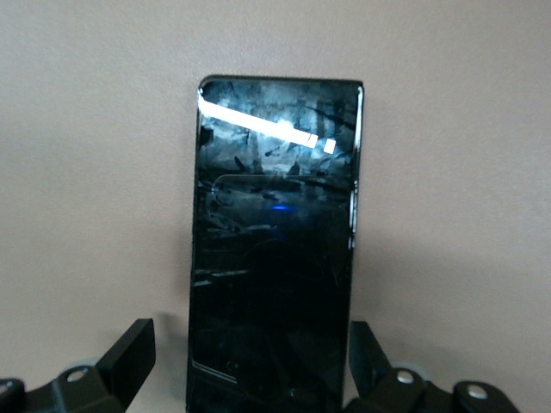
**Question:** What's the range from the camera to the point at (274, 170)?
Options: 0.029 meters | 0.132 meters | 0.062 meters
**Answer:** 0.132 meters

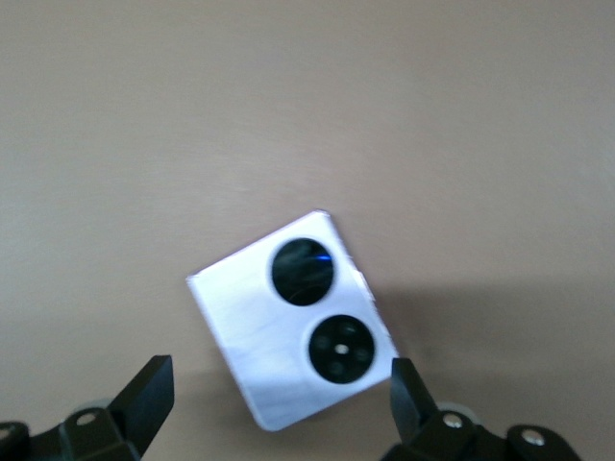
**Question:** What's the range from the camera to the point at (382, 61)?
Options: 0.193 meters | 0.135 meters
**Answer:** 0.193 meters

